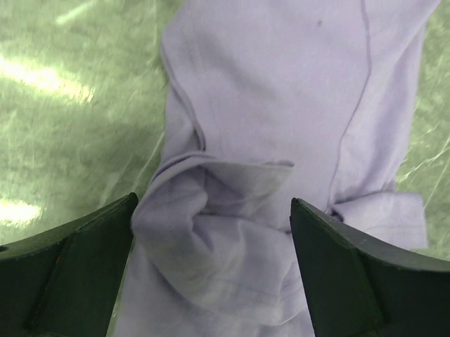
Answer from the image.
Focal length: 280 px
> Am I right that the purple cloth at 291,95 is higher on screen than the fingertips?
Yes.
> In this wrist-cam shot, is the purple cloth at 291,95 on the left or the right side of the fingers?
Hmm, right.
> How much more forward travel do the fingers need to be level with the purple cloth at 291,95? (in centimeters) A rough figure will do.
9 centimeters forward.
